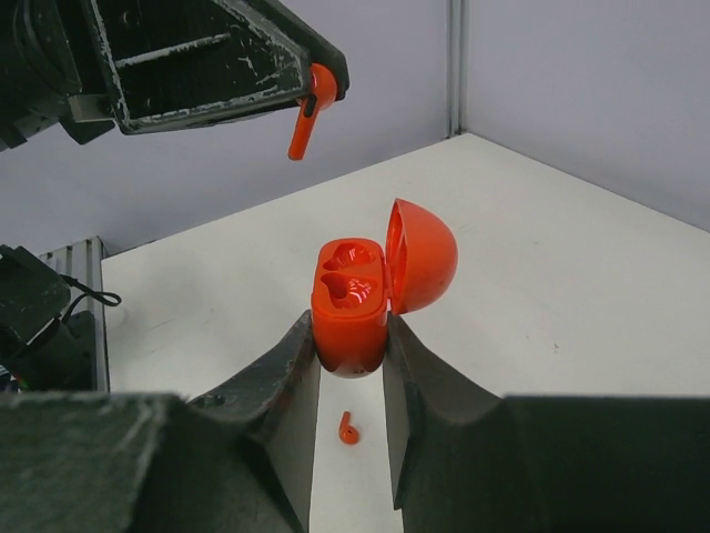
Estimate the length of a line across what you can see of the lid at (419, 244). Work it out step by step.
Real size ≈ 2.8 cm
Opposite edges: (415, 204), (427, 305)
Size in the image = sqrt((427 - 415)^2 + (305 - 204)^2) = 102 px
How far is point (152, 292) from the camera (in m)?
0.570
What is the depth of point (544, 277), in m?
0.504
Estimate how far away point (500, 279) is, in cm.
50.9
